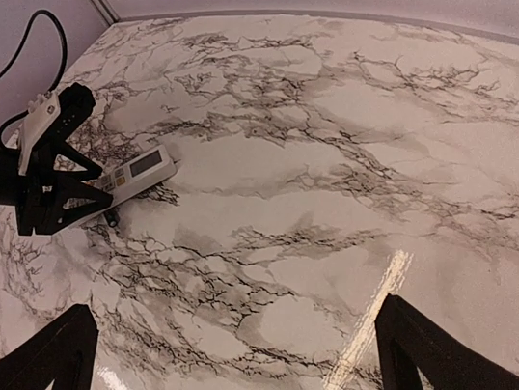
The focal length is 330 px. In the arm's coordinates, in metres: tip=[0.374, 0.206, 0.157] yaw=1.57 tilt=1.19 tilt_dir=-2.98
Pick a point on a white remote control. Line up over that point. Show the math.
White remote control: at (153, 166)
Going straight down, the gripper lands at: (313, 356)
Gap right in the picture ≈ -0.140 m
Gap up in the picture ≈ 0.195 m
Picture right, in the arm's axes = (cos(yaw), sin(yaw)) = (cos(1.57), sin(1.57)) = (0.001, 1.000)
Picture up, in the arm's axes = (-sin(yaw), cos(yaw)) = (-1.000, 0.001)
Move = gap right · picture right + gap up · picture up = -0.140 · (0.001, 1.000) + 0.195 · (-1.000, 0.001) = (-0.195, -0.140) m
Goal = tip + move = (0.374, 0.206) + (-0.195, -0.140) = (0.179, 0.066) m
Distance to move = √((-0.195)² + (-0.140)²) = 0.240 m
Lined up already (within 0.02 m)? 0.240 ≥ 0.02, so no
